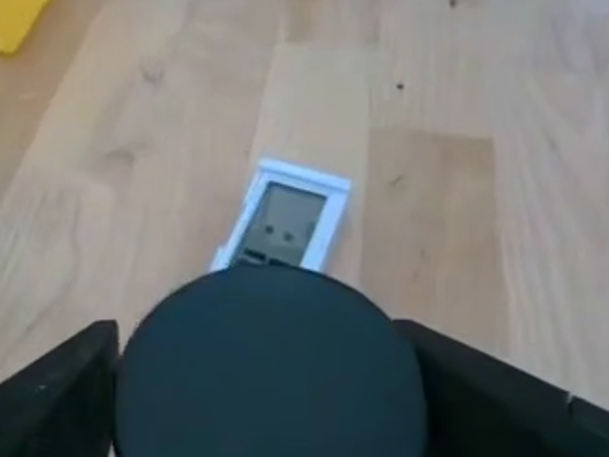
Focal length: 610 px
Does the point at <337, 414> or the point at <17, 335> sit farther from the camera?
The point at <17, 335>

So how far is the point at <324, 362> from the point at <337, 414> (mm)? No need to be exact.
8 millimeters

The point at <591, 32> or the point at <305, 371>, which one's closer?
The point at <305, 371>

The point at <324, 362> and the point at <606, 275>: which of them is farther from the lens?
The point at <606, 275>

